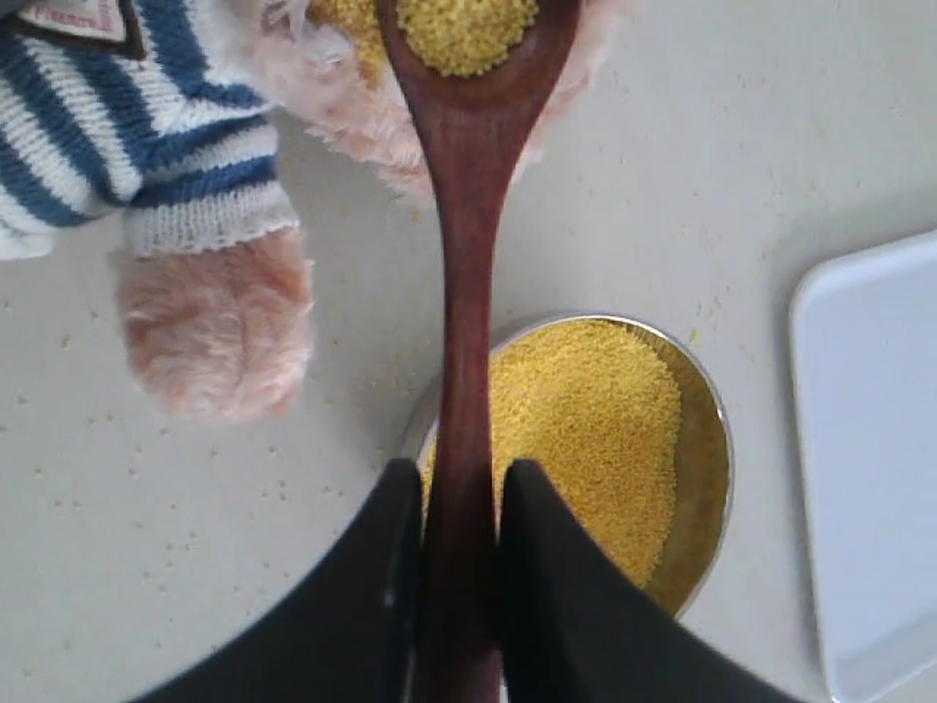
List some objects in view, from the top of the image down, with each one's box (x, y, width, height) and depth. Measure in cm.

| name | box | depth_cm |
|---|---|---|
| pink plush toy | [0, 0, 624, 420] | 16.8 |
| white plastic tray | [791, 233, 146, 470] | 40.7 |
| metal bowl | [403, 313, 330, 304] | 30.0 |
| yellow grain | [490, 319, 191, 268] | 29.6 |

